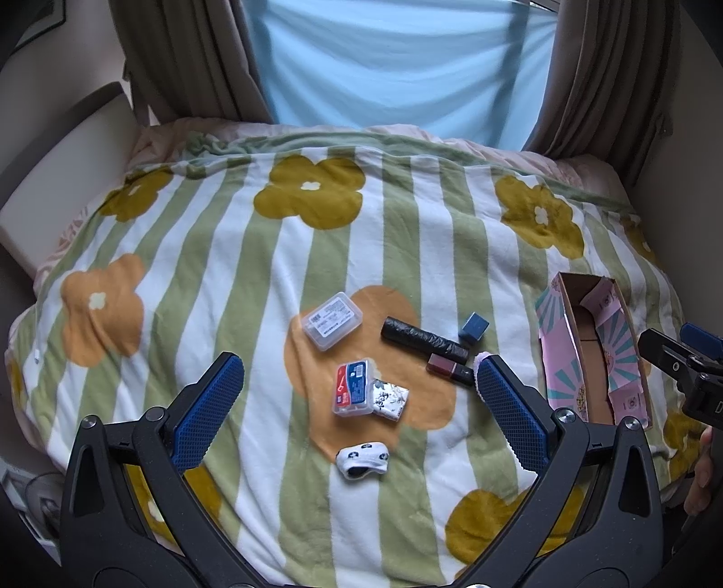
Which of the dark red lipstick located at column 450, row 367 and the white sock located at column 363, row 459 is at the greater distance from the camera?
the dark red lipstick
Checking: how far is the spot at column 560, row 185 from my camera right now?
26.1 inches
Using depth, how far is the spot at column 483, row 376 from the blue cube located at column 473, row 324?
13.6 inches
What's the depth of the patterned packet located at column 390, row 399 in this frame?
14.3 inches
Is the distance from the camera to the spot at column 335, row 265 smaller than the distance from the camera to the blue cube located at column 473, row 324? True or false?
false
The spot at column 511, row 247 or the black roll located at column 424, row 339: which one is farther away from the camera?
the spot at column 511, row 247
Judging by depth only, is the spot at column 483, row 376 nearer to the viewer than the spot at column 132, row 266? True or false?
true
